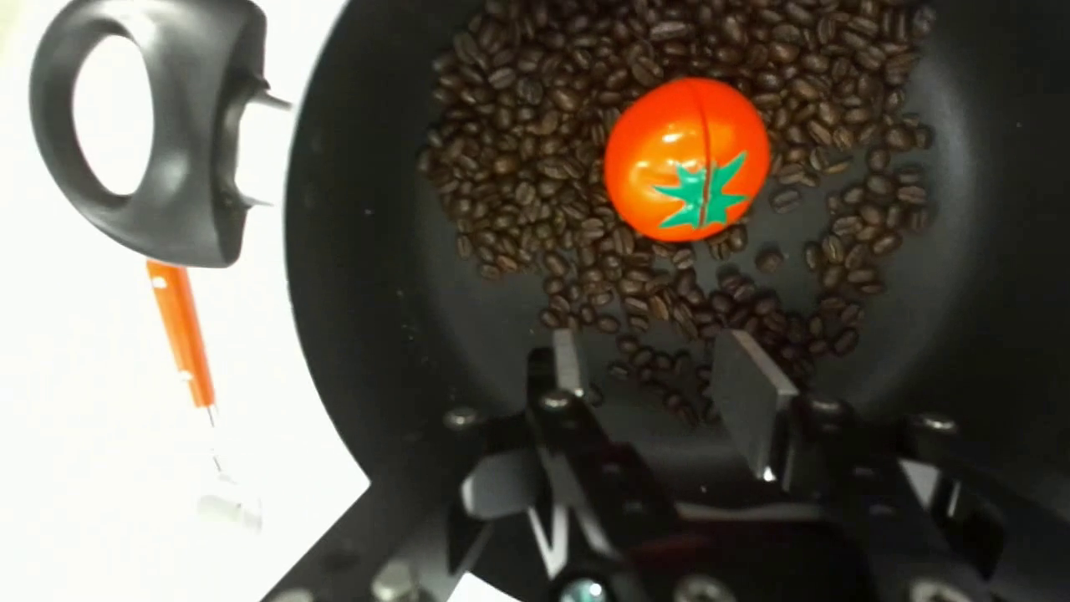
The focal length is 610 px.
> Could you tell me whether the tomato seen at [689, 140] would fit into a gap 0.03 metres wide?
No
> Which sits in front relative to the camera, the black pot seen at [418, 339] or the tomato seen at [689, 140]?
The tomato
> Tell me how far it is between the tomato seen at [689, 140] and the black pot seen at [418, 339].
13.8 centimetres
